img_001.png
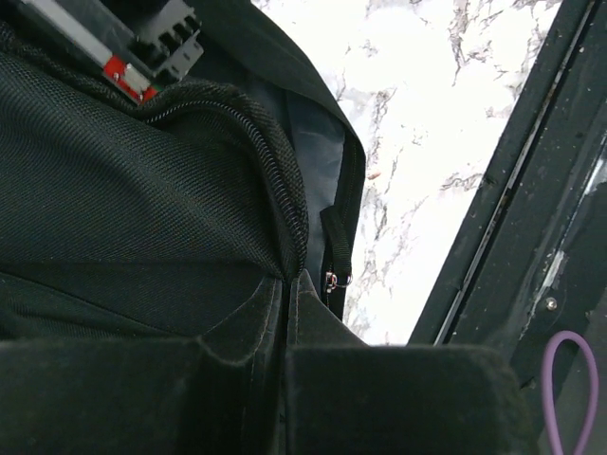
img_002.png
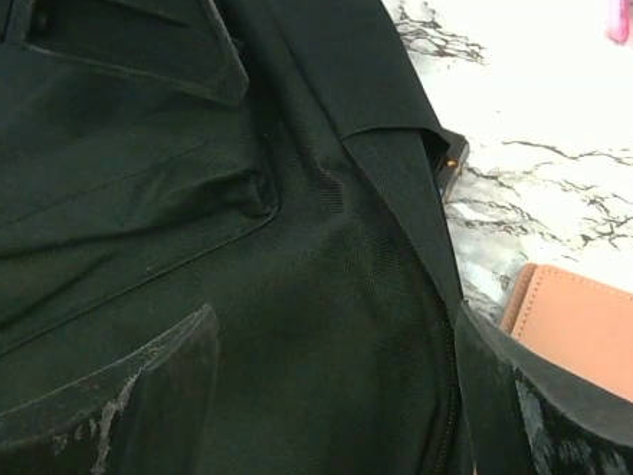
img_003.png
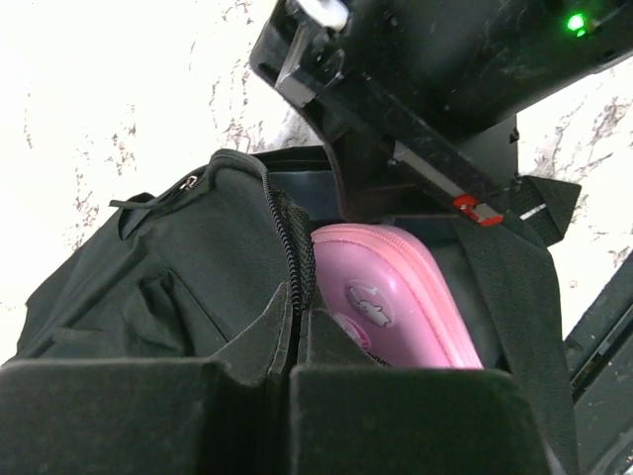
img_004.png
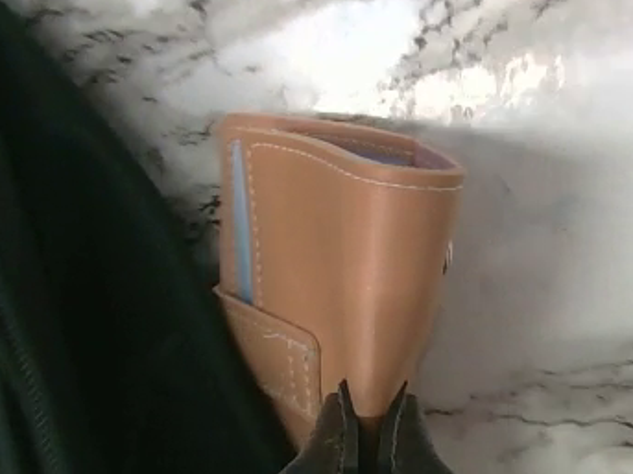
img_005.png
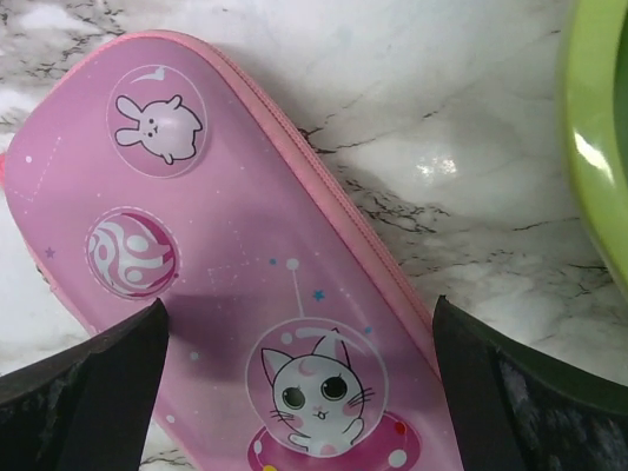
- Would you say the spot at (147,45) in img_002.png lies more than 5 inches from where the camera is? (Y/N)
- Y
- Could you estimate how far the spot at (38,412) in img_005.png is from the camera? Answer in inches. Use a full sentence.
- Seen from the camera, the spot at (38,412) in img_005.png lies at a depth of 3.1 inches.
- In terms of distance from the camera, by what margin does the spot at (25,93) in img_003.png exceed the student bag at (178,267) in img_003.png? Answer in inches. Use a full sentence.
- The distance from the camera to the spot at (25,93) in img_003.png exceeds that to the student bag at (178,267) in img_003.png by 3.3 inches.
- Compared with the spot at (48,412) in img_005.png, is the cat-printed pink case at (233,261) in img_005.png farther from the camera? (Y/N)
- Y
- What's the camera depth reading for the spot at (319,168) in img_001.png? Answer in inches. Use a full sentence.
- Seen from the camera, the spot at (319,168) in img_001.png lies at a depth of 11.0 inches.
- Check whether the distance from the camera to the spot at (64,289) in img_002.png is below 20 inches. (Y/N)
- Y
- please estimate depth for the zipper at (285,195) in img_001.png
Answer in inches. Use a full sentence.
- Relative to the camera, the zipper at (285,195) in img_001.png sits at a depth of 5.8 inches.
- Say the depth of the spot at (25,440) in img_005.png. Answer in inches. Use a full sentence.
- The estimated depth of the spot at (25,440) in img_005.png from the camera is 2.9 inches.
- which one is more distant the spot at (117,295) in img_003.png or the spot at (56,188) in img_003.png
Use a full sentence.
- Given the spot at (117,295) in img_003.png and the spot at (56,188) in img_003.png, the farther one from the lens is the spot at (56,188) in img_003.png.
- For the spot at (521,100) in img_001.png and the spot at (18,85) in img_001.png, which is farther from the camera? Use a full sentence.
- Of the spot at (521,100) in img_001.png and the spot at (18,85) in img_001.png, the more distant from the viewpoint is the spot at (521,100) in img_001.png.
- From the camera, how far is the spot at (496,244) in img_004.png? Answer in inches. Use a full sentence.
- The spot at (496,244) in img_004.png sits 6.6 inches from the camera.
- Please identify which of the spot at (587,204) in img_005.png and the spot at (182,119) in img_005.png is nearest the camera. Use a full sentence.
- The spot at (587,204) in img_005.png and the spot at (182,119) in img_005.png differ in depth, and the closer of them is the spot at (587,204) in img_005.png.
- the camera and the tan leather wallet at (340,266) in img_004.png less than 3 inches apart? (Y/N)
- N
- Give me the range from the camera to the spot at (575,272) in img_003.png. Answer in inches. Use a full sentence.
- Measured from the camera, the spot at (575,272) in img_003.png is 10.8 inches away.
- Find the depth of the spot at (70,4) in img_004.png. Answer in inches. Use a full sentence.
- The spot at (70,4) in img_004.png sits 8.5 inches from the camera.
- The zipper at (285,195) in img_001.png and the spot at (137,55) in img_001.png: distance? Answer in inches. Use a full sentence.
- As the crow flies, the zipper at (285,195) in img_001.png to the spot at (137,55) in img_001.png is 3.0 inches.
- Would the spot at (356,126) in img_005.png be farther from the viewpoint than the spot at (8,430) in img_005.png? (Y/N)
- Y
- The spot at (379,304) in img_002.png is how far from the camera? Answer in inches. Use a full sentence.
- The distance between the lens and the spot at (379,304) in img_002.png is 8.3 inches.
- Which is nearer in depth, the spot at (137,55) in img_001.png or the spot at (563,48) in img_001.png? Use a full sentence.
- Between the spot at (137,55) in img_001.png and the spot at (563,48) in img_001.png, the one that comes first in depth is the spot at (137,55) in img_001.png.
